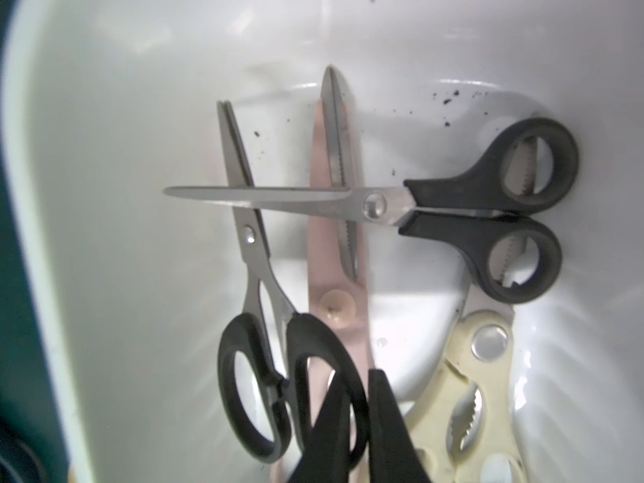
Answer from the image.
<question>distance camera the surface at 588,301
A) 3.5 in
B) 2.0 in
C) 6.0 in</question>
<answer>A) 3.5 in</answer>
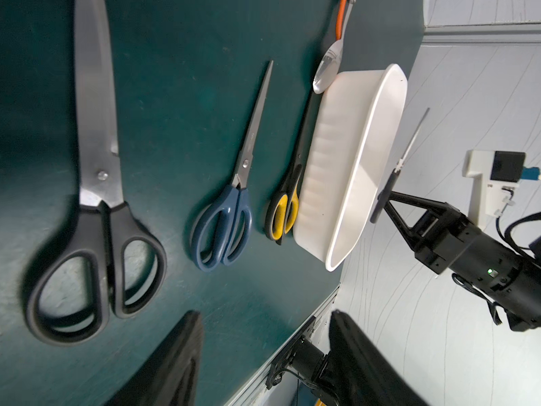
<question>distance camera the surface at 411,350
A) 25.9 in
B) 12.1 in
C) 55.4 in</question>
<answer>A) 25.9 in</answer>
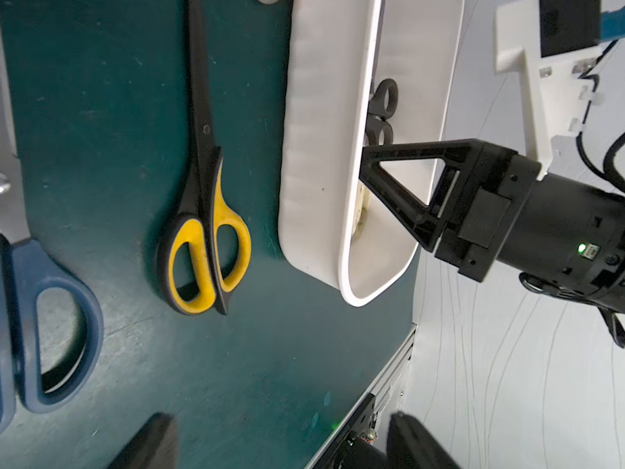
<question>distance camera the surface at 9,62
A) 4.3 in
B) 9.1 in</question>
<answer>A) 4.3 in</answer>
